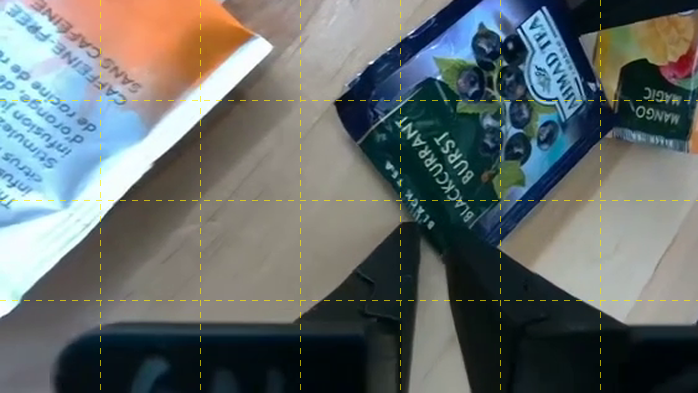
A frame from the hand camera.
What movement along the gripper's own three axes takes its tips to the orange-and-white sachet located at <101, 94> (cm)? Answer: left: 6.1, then up: 4.5, then back: 2.8
